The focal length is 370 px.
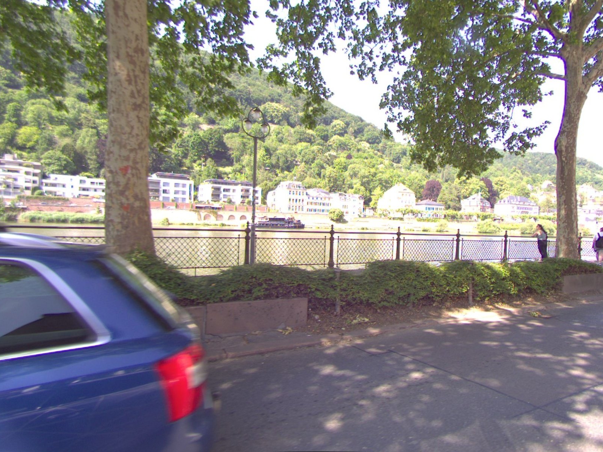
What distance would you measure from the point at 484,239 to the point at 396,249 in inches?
179

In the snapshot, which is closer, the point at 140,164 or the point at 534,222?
the point at 140,164

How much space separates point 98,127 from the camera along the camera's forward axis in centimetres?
509

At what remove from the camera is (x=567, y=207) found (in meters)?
10.5

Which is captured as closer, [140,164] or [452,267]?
[140,164]

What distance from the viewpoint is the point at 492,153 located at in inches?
580

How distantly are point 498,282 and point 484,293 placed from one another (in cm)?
45

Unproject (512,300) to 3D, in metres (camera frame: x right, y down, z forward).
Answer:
(4.56, 1.55, 7.76)

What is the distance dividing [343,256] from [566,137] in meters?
7.27

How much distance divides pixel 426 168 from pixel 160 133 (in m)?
8.60

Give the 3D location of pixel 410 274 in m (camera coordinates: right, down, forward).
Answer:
(1.95, 0.82, 6.48)

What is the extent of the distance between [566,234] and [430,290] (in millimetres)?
6695

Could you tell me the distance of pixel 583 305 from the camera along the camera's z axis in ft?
24.8

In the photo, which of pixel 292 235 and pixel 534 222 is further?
pixel 534 222

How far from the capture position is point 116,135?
503cm

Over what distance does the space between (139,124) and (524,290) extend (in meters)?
8.44

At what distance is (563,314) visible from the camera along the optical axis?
270 inches

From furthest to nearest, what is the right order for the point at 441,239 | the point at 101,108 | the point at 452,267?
1. the point at 441,239
2. the point at 452,267
3. the point at 101,108

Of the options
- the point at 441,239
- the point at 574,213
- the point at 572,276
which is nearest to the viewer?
the point at 572,276

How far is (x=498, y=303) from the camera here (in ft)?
24.6

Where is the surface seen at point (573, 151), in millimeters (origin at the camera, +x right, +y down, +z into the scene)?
(7993, -2106, 10505)

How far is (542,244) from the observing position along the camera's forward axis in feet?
48.8

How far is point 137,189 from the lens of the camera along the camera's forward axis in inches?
206
